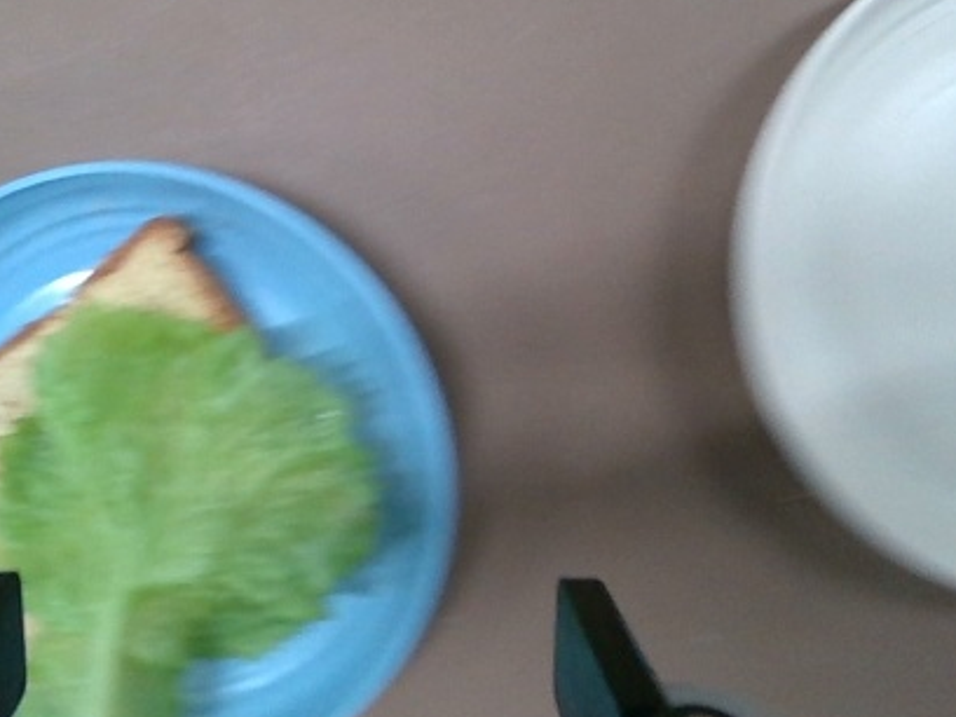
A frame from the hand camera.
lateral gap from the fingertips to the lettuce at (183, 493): 3.8 centimetres to the left
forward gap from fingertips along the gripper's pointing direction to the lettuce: 9.0 centimetres
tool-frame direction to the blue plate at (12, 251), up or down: up
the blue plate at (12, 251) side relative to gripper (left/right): left
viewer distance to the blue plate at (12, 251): 28.5 centimetres
